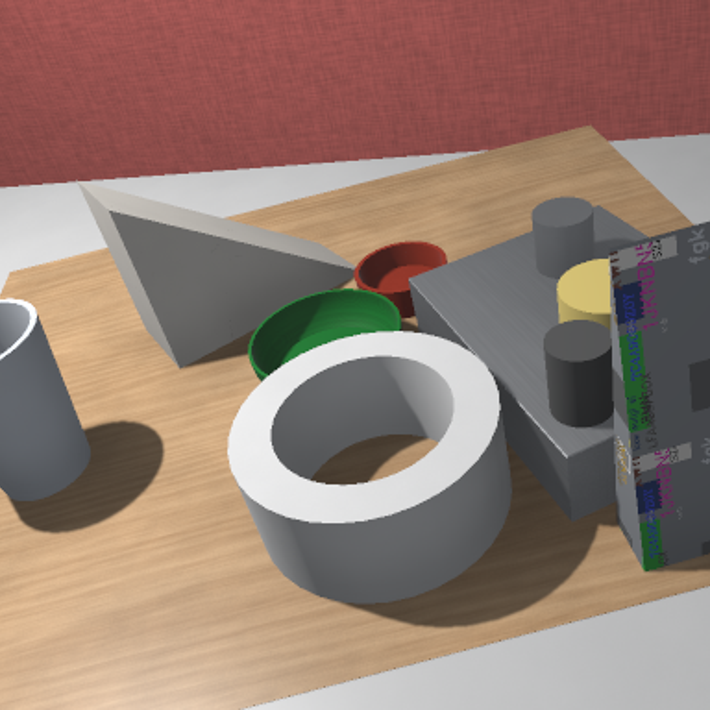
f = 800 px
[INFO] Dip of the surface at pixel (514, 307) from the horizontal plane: 0 degrees
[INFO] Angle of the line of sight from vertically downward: 54 degrees
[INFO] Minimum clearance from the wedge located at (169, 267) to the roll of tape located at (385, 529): 10.9 centimetres
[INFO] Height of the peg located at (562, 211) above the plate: 2.9 centimetres
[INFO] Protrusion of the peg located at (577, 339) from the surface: 3.3 centimetres
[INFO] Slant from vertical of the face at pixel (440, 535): 0 degrees
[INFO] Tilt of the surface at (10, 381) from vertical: 7 degrees
